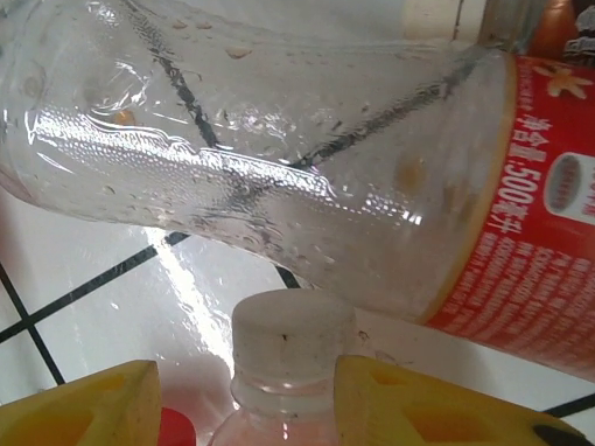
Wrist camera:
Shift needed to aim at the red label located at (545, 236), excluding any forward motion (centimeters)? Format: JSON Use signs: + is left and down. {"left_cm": -4.8, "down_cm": -3.6}
